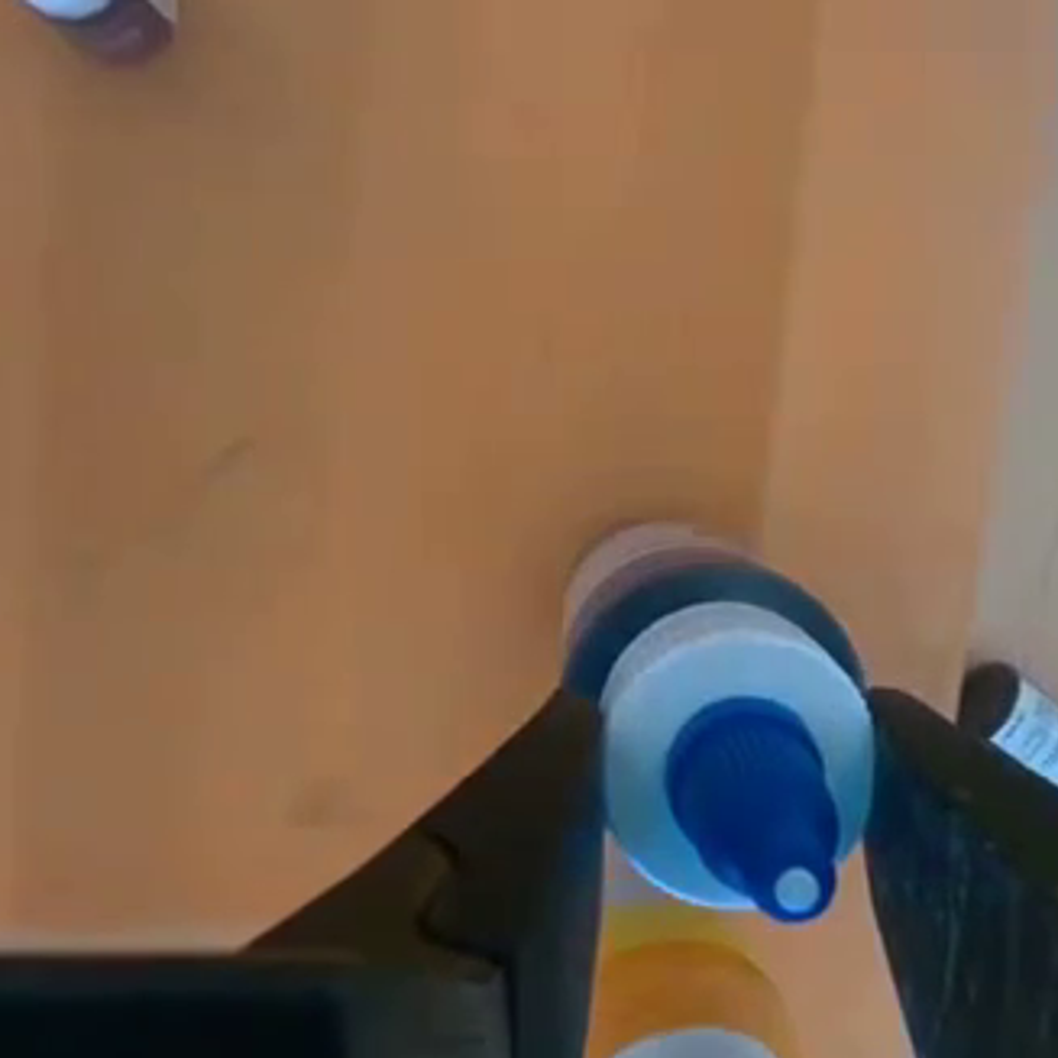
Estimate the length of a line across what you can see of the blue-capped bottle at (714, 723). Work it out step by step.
Actual size ≈ 2.4 cm
Endpoints: (606, 723), (868, 723)
Size in pixels = 868 - 606 = 262 px
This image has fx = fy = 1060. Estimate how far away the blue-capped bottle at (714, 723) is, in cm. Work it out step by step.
Distance = focal length × actual size / size in pixels = 1060 × 2.4 / 262 = 9.7 cm
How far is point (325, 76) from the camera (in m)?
0.169
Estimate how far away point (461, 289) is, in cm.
17.9
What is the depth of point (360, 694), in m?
0.191
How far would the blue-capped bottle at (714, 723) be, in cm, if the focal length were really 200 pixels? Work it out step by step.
Distance = focal length × actual size / size in pixels = 200 × 2.4 / 262 = 1.8 cm
